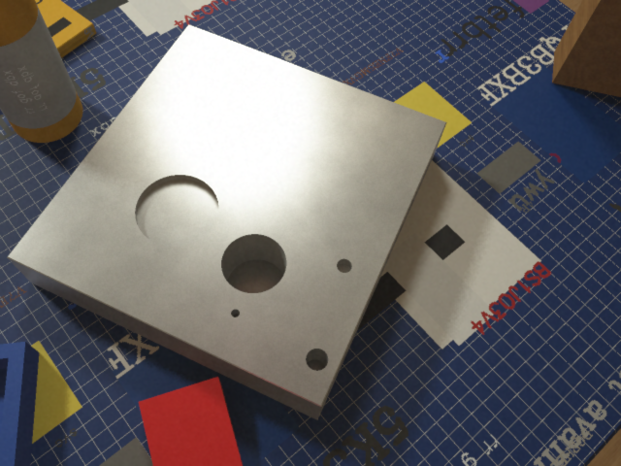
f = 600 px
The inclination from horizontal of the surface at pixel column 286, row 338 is 0°.
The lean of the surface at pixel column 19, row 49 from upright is 0°.
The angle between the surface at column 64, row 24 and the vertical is 90°.
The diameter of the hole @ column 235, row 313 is 0.2 inches.
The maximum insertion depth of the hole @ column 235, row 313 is 0.3 inches.
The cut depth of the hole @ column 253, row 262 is 1.3 inches.
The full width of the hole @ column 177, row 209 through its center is 1.8 inches.
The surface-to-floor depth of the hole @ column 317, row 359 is 0.8 inches.
